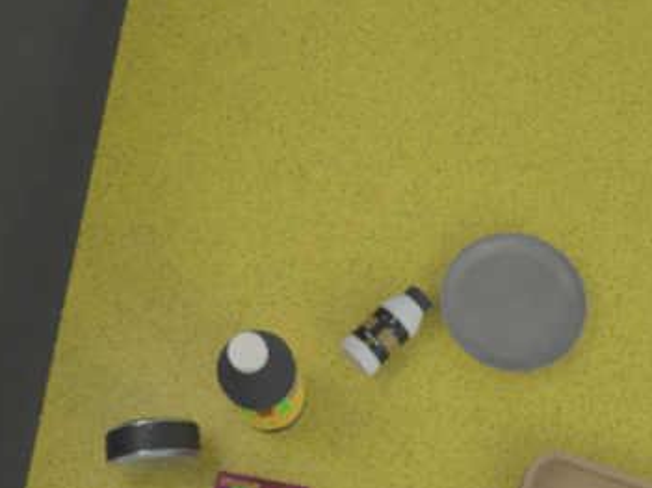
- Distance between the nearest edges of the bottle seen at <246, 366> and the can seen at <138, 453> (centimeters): 4
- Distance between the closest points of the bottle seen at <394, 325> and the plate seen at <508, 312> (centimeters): 1
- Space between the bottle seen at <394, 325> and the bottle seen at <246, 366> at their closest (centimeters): 5
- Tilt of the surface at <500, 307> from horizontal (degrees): 0
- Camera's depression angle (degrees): 68
